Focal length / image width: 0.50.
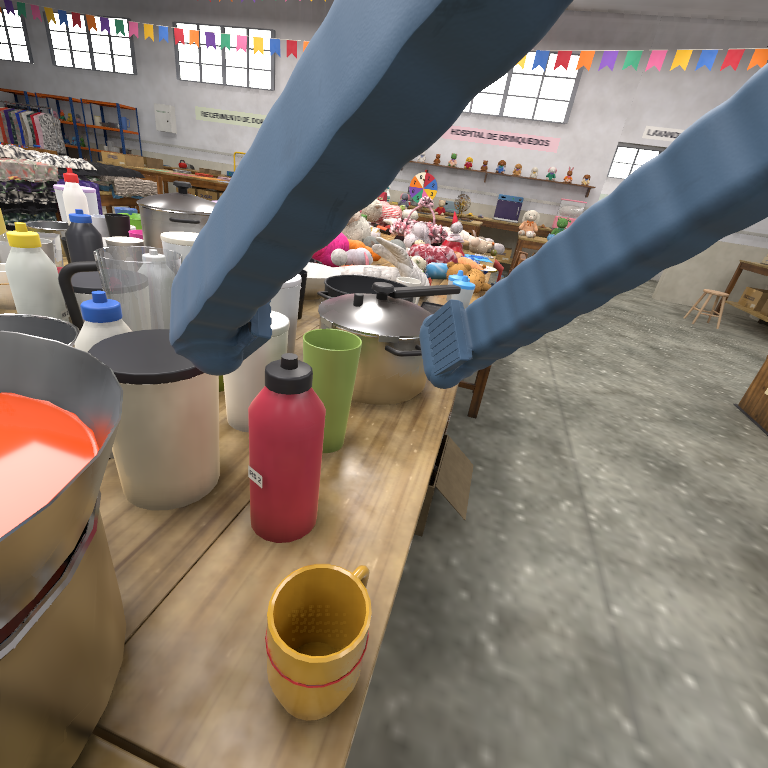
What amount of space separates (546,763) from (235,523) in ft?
3.38

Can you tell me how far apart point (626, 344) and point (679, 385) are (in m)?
0.97

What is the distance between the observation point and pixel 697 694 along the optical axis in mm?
1120

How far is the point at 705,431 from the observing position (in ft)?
8.53

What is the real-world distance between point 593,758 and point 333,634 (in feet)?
3.48

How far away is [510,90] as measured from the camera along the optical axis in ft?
20.59

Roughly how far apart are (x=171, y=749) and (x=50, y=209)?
12.065ft

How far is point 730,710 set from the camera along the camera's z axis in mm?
1094

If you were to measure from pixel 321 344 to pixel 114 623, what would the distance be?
15.34 inches

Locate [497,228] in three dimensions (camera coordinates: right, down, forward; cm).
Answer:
(184.8, -253.2, 649.2)

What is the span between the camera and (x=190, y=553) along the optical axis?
41.9 cm

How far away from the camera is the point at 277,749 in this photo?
288 mm

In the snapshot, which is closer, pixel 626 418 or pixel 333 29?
pixel 333 29

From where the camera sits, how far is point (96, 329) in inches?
18.11

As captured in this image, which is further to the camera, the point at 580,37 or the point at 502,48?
the point at 580,37

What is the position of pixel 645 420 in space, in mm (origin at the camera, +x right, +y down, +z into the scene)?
(1721, 240, 2625)

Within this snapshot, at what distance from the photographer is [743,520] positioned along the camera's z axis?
1.84 m

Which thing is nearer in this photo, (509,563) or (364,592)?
(364,592)

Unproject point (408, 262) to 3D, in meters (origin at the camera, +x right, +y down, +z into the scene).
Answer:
(0.085, -0.421, 1.382)

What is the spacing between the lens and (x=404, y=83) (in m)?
0.07

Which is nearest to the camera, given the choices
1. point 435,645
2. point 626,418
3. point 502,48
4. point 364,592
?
point 502,48

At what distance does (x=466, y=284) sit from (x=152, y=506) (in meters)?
1.20

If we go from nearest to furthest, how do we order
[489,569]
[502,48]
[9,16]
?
[502,48], [489,569], [9,16]
